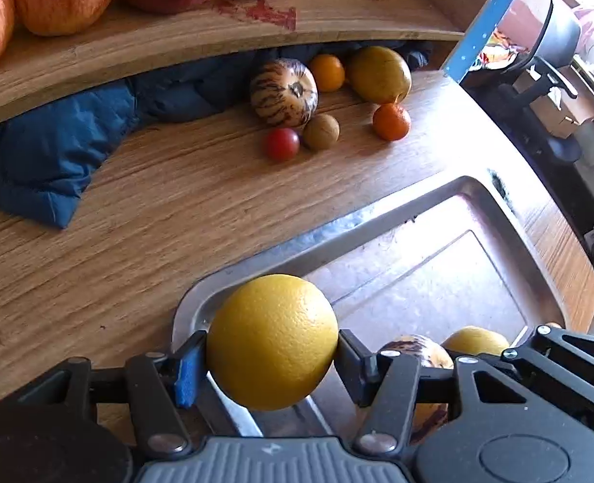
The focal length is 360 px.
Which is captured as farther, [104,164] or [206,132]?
[206,132]

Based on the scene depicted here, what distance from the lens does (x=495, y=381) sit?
80mm

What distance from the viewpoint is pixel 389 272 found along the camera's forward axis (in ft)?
0.783

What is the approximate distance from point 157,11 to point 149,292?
17.8 centimetres

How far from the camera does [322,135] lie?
253mm

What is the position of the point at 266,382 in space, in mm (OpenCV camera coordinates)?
(-10, 49, 118)

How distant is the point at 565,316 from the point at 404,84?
10.46 inches

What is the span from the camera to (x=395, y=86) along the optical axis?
289mm

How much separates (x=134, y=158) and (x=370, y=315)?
18.4cm

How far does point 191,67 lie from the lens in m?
0.214

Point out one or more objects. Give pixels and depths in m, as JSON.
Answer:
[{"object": "yellow orange", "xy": [271, 342], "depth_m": 0.120}, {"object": "steel tray", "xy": [366, 216], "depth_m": 0.237}]

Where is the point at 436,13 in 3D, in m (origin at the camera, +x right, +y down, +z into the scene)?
(0.179, -0.284, 0.360)

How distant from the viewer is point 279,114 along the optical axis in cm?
24.1

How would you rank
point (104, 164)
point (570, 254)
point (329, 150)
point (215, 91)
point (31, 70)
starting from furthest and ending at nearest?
1. point (570, 254)
2. point (329, 150)
3. point (215, 91)
4. point (104, 164)
5. point (31, 70)

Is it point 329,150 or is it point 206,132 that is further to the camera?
point 329,150

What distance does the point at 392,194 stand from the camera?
25.8 cm

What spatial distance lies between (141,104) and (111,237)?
90 mm

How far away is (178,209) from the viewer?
0.212m
